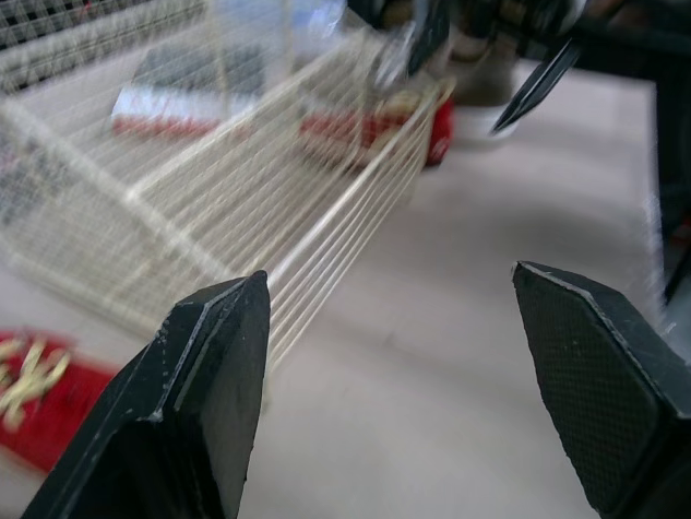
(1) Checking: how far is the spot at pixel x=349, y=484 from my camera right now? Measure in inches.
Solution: 8.9 in
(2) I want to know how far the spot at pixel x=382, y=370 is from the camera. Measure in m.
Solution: 0.278 m
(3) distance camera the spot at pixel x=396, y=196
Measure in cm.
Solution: 38.9 cm
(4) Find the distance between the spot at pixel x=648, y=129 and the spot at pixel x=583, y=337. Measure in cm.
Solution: 59.8 cm
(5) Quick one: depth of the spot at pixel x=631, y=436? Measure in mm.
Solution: 61 mm
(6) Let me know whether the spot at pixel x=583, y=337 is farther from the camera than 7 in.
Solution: no
